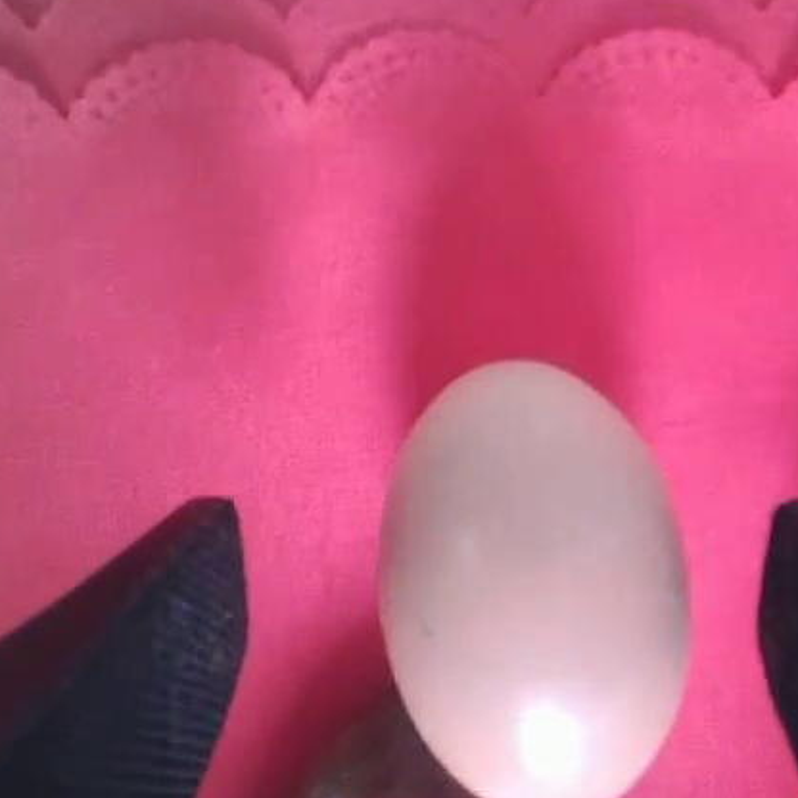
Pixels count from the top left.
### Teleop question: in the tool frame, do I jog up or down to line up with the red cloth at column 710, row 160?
up

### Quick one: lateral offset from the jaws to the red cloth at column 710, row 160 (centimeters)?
right: 3.2 cm

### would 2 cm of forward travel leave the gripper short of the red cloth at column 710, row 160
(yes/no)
yes

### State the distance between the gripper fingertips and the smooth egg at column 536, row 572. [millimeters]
13 mm

